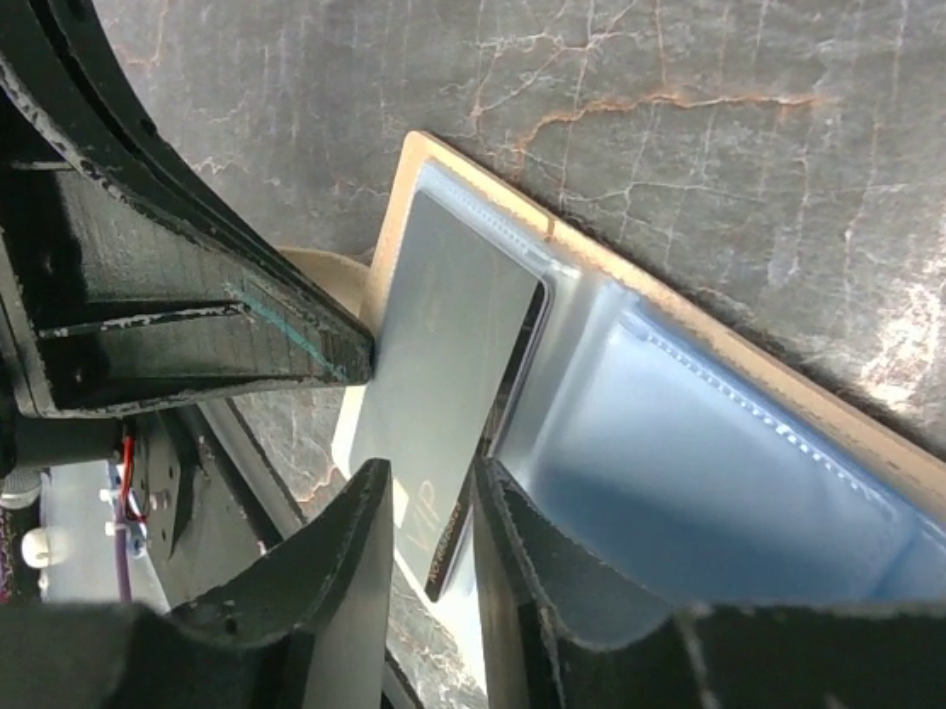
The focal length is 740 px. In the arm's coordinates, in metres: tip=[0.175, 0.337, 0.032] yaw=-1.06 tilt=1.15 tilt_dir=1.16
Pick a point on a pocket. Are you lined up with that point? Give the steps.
Pocket: pixel (443, 361)
Where the gripper would land, going straight down: (520, 460)
Gap right in the image ≈ -0.016 m
Gap up in the image ≈ 0.022 m
Image right, in the arm's axes = (cos(yaw), sin(yaw)) = (cos(-1.06), sin(-1.06)) = (0.489, -0.872)
Image up, in the arm's axes = (-sin(yaw), cos(yaw)) = (0.872, 0.489)
Move = gap right × image right + gap up × image up = -0.016 × (0.489, -0.872) + 0.022 × (0.872, 0.489) = (0.011, 0.025) m
Target = tip + move = (0.175, 0.337) + (0.011, 0.025) = (0.186, 0.362) m
Distance to move = √(0.011² + 0.025²) = 0.027 m
Lined up (within 0.02 m)? 0.027 ≥ 0.02, so no
